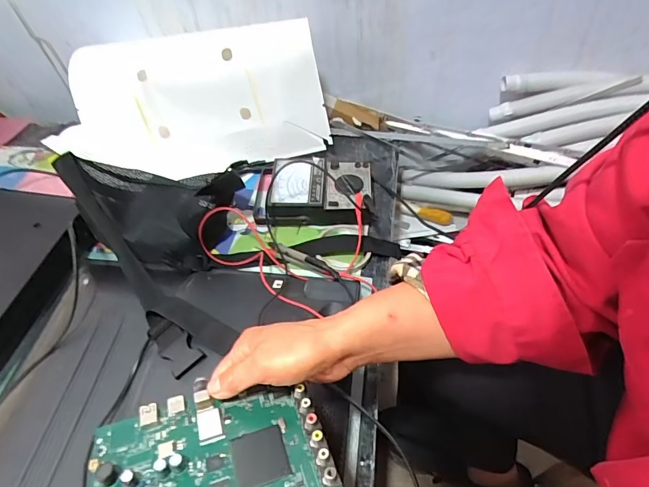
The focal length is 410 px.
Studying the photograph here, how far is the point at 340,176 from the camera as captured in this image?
0.663 metres

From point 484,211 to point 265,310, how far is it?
0.917 ft

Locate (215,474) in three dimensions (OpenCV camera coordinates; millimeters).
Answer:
(-80, 169, 300)

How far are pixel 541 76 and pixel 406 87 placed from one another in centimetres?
24.6

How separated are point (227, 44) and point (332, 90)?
252 mm

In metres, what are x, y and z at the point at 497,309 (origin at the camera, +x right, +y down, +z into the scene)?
(0.135, 0.052, 0.319)

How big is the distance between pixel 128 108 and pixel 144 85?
0.060 metres

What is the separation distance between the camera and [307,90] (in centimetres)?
65.4

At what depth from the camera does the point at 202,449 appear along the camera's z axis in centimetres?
31.2

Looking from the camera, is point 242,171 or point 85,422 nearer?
point 85,422

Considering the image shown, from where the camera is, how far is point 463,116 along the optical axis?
0.914 metres

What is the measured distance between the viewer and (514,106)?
78.0 cm

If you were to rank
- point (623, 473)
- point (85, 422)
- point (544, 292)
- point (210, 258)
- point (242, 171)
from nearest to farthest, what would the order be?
point (623, 473) < point (544, 292) < point (85, 422) < point (210, 258) < point (242, 171)

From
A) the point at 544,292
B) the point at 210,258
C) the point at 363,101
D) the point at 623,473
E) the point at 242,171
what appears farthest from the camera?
the point at 363,101

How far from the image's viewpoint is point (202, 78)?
0.647 meters

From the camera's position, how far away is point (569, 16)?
70.4cm

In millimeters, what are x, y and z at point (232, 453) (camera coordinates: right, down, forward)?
(-70, 160, 311)

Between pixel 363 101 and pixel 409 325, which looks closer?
pixel 409 325

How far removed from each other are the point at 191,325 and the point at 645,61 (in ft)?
2.790

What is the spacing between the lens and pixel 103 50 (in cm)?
65.9

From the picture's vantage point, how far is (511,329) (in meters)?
0.320

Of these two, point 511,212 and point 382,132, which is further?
point 382,132

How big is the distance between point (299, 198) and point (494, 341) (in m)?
0.382
